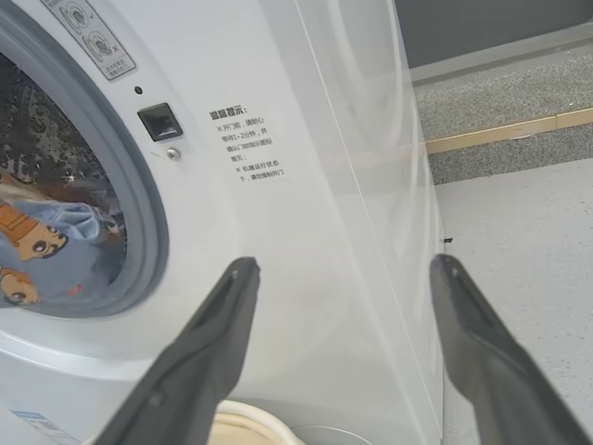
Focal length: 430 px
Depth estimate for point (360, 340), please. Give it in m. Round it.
Its depth is about 0.36 meters.
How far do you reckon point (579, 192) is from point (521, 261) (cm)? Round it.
Looks like 24 centimeters.
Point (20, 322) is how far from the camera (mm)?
543 millimeters, roughly.
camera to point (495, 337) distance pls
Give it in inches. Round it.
Its depth is about 3 inches.
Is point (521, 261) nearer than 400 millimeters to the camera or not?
no
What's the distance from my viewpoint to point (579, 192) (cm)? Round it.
About 84 centimeters.
